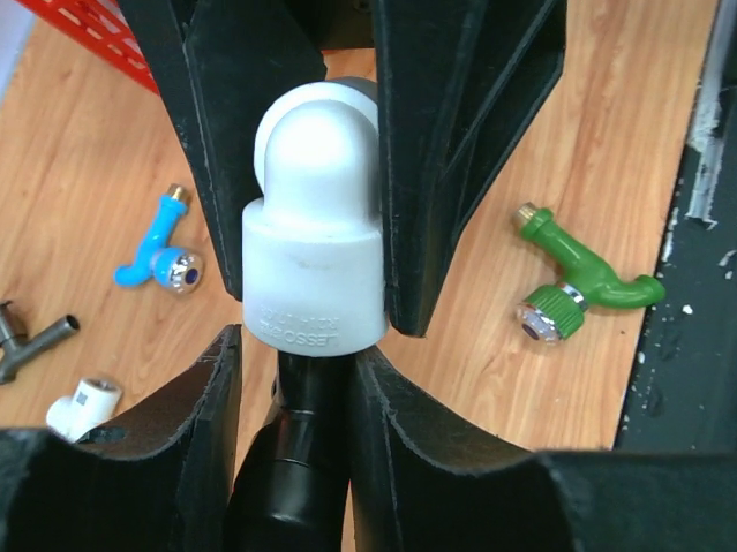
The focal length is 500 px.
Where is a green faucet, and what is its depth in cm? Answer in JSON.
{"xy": [591, 286], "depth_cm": 33.4}
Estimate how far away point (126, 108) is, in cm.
53.8
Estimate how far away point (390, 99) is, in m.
0.089
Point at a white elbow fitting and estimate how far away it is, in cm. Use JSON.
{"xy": [313, 224], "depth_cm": 10.4}
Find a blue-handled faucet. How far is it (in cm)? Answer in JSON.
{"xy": [166, 263], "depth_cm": 43.2}
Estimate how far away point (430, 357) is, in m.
0.380
